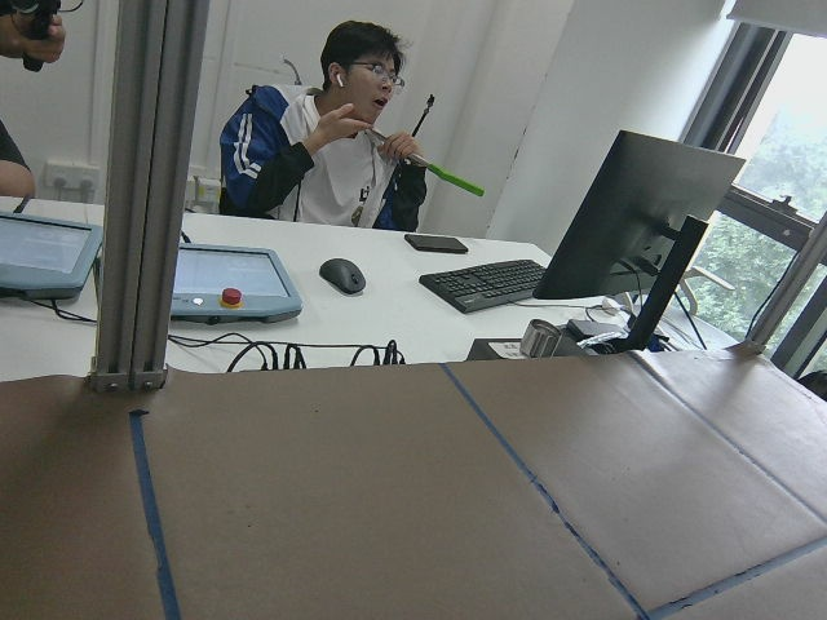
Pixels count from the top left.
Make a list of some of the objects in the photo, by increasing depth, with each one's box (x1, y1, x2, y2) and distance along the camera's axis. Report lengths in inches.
- silver metal cup: [519, 319, 562, 358]; 33.3 in
- black computer mouse: [319, 258, 366, 294]; 37.3 in
- black computer monitor: [534, 130, 744, 350]; 37.3 in
- black keyboard: [419, 260, 545, 313]; 41.1 in
- black smartphone: [404, 234, 468, 253]; 43.9 in

